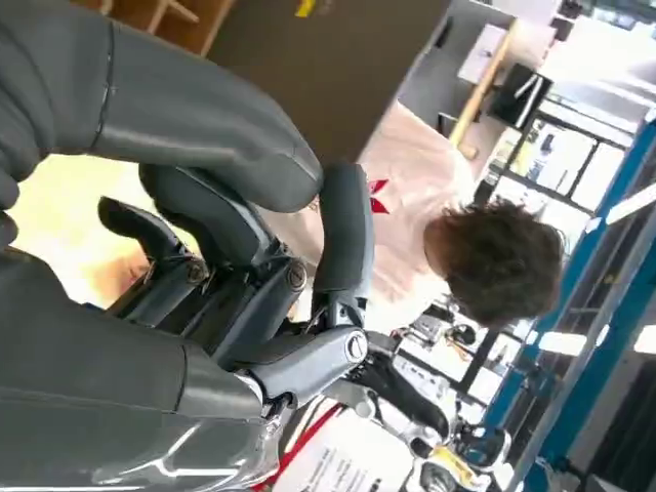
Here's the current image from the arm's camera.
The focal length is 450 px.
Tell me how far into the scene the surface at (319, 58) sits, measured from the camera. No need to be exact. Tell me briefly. In this image, the depth of the surface at (319, 58) is roughly 0.4 m.
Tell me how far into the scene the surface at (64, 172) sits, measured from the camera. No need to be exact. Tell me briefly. In this image, the depth of the surface at (64, 172) is roughly 0.4 m.
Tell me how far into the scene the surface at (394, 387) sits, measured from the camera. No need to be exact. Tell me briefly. In this image, the depth of the surface at (394, 387) is roughly 2.0 m.
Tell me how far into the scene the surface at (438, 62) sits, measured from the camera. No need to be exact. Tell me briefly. In this image, the depth of the surface at (438, 62) is roughly 2.9 m.
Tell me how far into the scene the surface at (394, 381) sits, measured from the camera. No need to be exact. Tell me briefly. In this image, the depth of the surface at (394, 381) is roughly 2.0 m.
